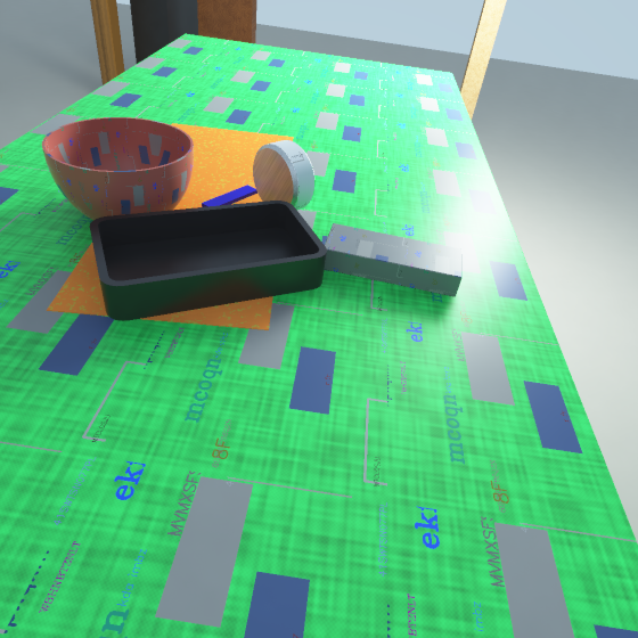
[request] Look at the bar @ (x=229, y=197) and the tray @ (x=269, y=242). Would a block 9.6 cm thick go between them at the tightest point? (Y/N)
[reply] N
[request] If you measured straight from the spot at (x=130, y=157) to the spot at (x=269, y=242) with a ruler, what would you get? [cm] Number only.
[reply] 22.4
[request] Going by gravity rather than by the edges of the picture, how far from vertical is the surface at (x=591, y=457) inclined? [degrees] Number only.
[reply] 90
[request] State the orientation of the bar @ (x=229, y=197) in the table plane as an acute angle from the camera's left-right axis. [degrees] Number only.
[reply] 52
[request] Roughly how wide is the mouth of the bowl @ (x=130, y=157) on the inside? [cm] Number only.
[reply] 15.1
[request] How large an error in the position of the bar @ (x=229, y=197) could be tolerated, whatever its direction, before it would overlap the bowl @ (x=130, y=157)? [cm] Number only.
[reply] 2.7
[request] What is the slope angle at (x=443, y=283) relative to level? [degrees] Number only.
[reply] 90
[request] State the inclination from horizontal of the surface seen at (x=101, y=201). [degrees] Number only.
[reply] 75
